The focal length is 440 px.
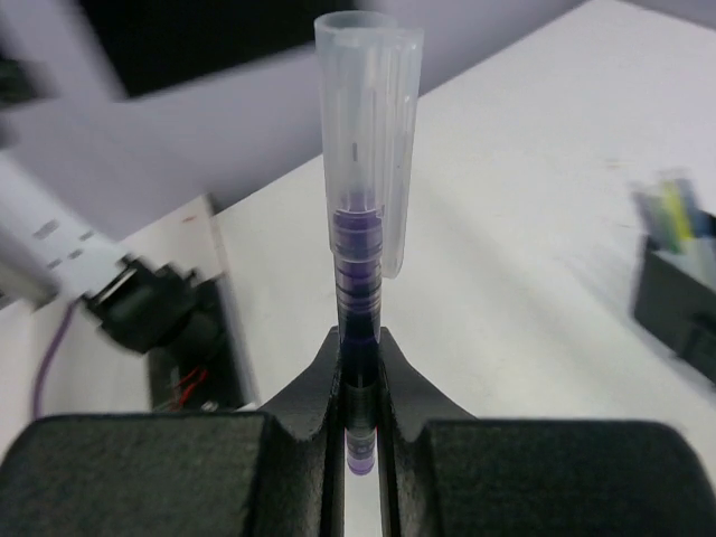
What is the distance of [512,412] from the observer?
366 mm

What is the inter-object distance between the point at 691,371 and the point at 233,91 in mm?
619

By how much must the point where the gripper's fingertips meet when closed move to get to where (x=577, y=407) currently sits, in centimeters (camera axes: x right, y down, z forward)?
(17.1, 8.8, 20.1)

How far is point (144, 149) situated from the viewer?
0.622 metres

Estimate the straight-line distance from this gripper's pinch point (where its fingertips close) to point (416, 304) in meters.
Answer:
0.315

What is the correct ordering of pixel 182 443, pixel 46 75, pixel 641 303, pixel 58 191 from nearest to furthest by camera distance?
pixel 182 443 < pixel 641 303 < pixel 46 75 < pixel 58 191

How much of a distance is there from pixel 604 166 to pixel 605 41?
25.2 cm

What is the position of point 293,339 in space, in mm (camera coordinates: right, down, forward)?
(-81, 71, 488)

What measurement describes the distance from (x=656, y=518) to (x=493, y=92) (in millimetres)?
677

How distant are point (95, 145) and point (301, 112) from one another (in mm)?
291

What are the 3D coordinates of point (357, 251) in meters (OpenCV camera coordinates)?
(-0.002, -0.005, 0.091)

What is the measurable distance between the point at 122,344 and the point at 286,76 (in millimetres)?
431

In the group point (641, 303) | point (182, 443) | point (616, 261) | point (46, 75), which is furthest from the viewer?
point (46, 75)

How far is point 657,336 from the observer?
14.07 inches

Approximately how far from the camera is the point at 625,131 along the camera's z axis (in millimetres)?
502

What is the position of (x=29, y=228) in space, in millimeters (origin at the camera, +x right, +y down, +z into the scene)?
(-285, -39, 367)

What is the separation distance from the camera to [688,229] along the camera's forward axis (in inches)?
11.98

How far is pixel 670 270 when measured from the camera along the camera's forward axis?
298 millimetres

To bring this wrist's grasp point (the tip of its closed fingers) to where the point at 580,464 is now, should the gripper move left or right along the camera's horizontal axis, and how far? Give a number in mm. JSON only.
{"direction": "right", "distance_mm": 17}

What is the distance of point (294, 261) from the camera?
0.561m

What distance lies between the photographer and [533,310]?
0.413 meters

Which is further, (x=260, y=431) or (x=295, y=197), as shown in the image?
(x=295, y=197)

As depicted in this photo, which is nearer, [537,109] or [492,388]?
[492,388]

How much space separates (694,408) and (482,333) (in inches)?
6.64

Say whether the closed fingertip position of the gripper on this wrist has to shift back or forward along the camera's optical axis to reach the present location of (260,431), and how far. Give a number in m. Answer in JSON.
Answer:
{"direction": "back", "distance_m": 0.115}

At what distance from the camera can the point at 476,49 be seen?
70.8 centimetres

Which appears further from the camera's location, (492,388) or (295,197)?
(295,197)
